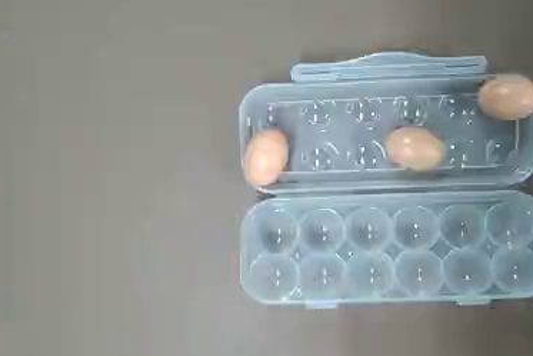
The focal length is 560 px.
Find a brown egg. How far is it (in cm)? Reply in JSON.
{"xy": [507, 96], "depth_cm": 52.5}
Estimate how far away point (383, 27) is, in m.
0.565
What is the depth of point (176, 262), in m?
0.613
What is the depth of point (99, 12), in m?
0.577
